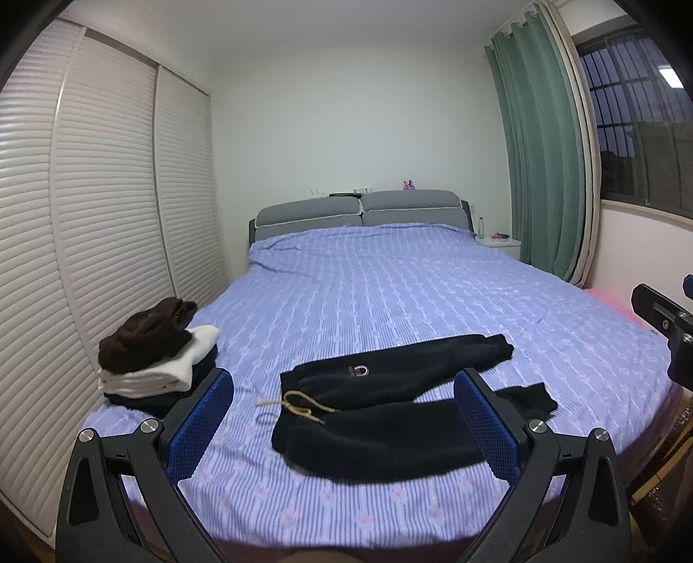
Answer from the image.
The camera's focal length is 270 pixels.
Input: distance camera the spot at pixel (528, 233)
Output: 1912 millimeters
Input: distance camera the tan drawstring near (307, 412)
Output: 431 millimeters
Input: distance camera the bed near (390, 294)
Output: 915 millimeters
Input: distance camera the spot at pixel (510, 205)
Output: 2189 millimeters
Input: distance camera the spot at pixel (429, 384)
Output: 471 millimeters
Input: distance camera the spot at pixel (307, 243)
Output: 1727 millimeters
